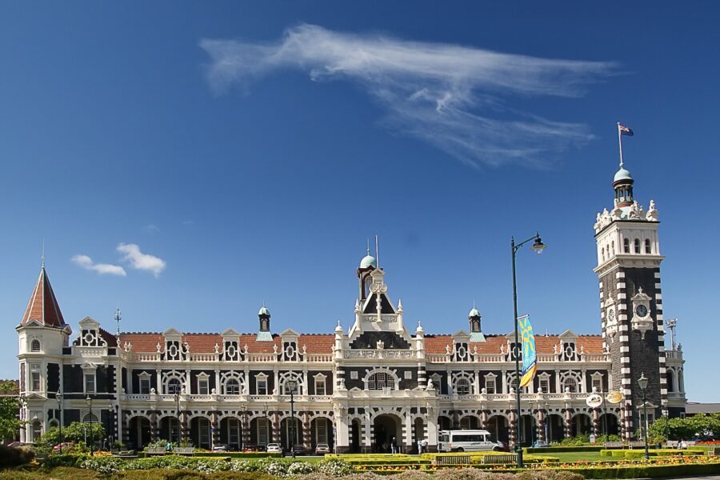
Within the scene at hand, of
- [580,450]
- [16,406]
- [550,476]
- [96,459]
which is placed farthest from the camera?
[580,450]

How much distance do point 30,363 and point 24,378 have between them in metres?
1.45

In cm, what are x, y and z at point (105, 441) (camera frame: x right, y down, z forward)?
(-2272, 1794, 7944)

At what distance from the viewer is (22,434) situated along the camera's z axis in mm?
79125

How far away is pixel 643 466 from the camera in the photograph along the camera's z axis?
44062mm

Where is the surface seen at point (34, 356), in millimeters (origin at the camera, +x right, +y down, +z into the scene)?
(-29142, 10405, 79625)

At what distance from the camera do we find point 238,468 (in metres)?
43.7

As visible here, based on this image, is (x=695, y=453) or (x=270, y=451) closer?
(x=695, y=453)

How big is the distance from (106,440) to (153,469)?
137 feet

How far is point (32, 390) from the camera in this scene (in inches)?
3127

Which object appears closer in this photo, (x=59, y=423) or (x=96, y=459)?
(x=96, y=459)

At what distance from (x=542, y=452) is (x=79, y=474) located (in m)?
42.8

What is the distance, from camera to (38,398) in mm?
78812

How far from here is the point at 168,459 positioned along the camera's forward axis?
48688 mm

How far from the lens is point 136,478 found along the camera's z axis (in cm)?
3822

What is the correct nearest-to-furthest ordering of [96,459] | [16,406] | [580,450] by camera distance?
1. [96,459]
2. [16,406]
3. [580,450]

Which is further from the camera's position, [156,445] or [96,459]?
[156,445]

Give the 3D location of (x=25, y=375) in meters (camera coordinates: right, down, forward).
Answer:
(-29.93, 12.12, 79.62)

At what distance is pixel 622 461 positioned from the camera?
52.0 metres

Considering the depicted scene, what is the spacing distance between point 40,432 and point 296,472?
45.0m

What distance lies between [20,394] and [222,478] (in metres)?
47.1

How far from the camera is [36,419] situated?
7900 centimetres

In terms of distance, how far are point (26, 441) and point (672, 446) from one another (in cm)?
5629
